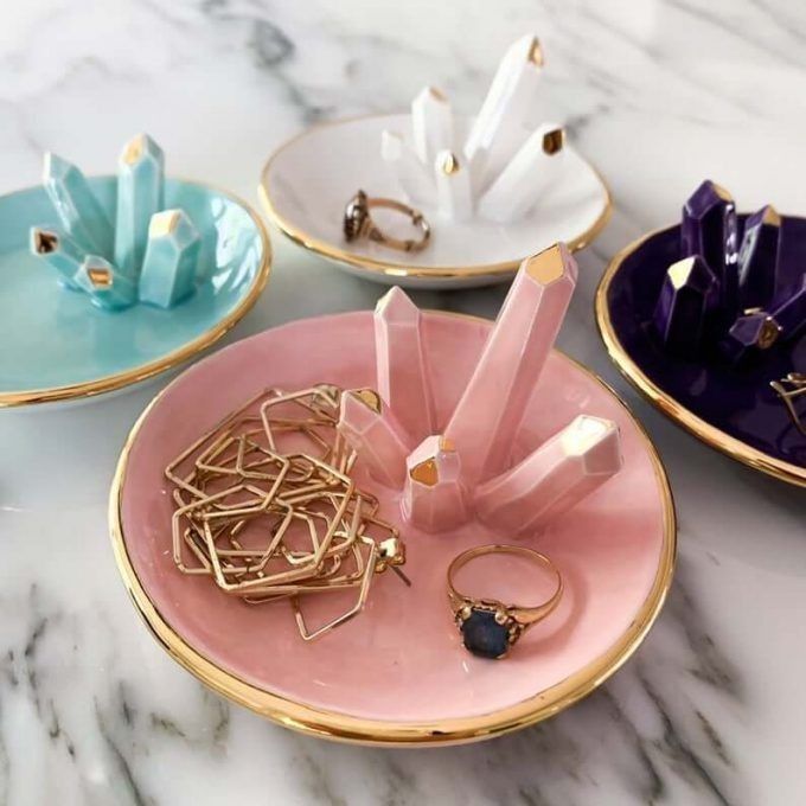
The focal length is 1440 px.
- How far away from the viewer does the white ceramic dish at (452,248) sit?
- The white ceramic dish at (452,248) sits about 408 millimetres away.
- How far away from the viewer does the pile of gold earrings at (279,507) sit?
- The pile of gold earrings at (279,507) sits about 318 millimetres away.
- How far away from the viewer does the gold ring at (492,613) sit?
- The gold ring at (492,613) sits about 288 millimetres away.
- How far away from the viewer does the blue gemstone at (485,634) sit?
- The blue gemstone at (485,634) sits about 287 millimetres away.
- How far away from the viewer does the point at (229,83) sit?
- The point at (229,83) sits about 512 millimetres away.
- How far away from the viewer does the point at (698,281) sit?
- The point at (698,281) sits about 340 millimetres away.
